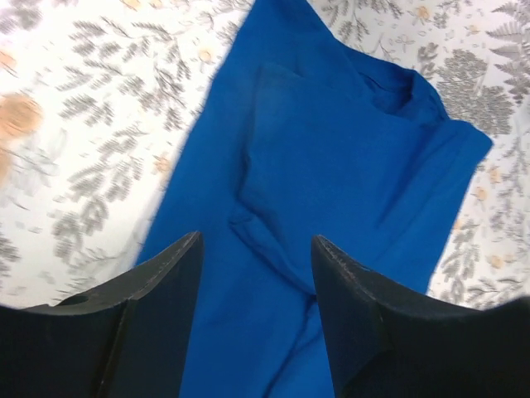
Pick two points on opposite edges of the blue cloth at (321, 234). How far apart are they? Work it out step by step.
Actual size ≈ 22.7 cm
Opposite edges: (175, 168), (427, 282)
Size in pixels = √((427 − 175)² + (282 − 168)²) = 277 px
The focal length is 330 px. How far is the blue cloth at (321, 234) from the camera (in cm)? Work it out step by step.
Depth = focal length × actual size ÷ size in pixels = 330 × 22.7 ÷ 277 = 27.0 cm
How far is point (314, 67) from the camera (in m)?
0.27
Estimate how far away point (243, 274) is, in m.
0.24
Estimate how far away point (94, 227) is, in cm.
22.4
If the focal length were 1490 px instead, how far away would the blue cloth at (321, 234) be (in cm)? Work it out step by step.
Depth = focal length × actual size ÷ size in pixels = 1490 × 22.7 ÷ 277 = 122.1 cm
